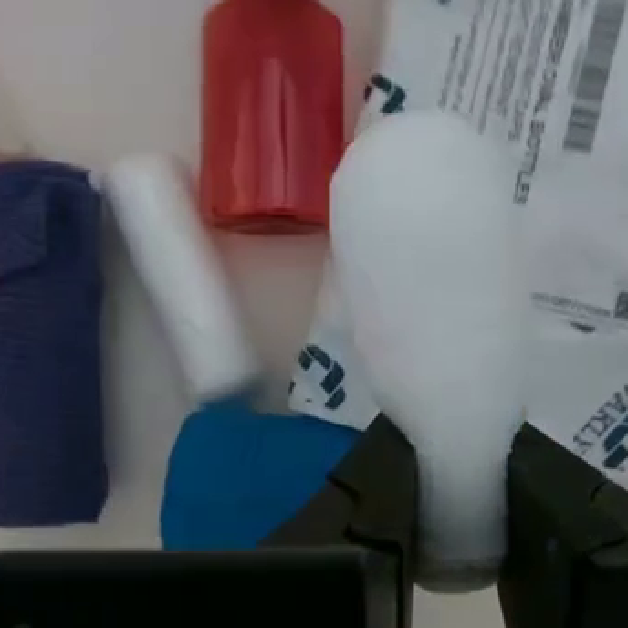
Q1. To move the white cylinder near 167,236 away from the middle of the image, do I slide it right or left?
1) right
2) left
A1. 2) left

Q2. Suppose the white printed packet near 612,81 gets nudged to the right in the picture; would it end up more centred?
1) yes
2) no
A2. 2) no

Q3. Which one, the white cylinder near 167,236 or the dark blue bandage roll near 11,344, is not the rightmost of the two?
1) the white cylinder
2) the dark blue bandage roll
A3. 2) the dark blue bandage roll

Q4. To reach the white printed packet near 612,81 from the image centre, should the gripper move away from or towards the image's right edge?
1) towards
2) away from
A4. 1) towards

Q5. With a gradient filter shading the upper part of the frame, which of the dark blue bandage roll near 11,344 or the white printed packet near 612,81 receives heavier shading?
1) the white printed packet
2) the dark blue bandage roll
A5. 1) the white printed packet

Q6. If you pan a magnifier upward starting at the photo's bottom edge, which of the dark blue bandage roll near 11,344 or the red bottle near 271,108 does it pass over first?
1) the red bottle
2) the dark blue bandage roll
A6. 2) the dark blue bandage roll

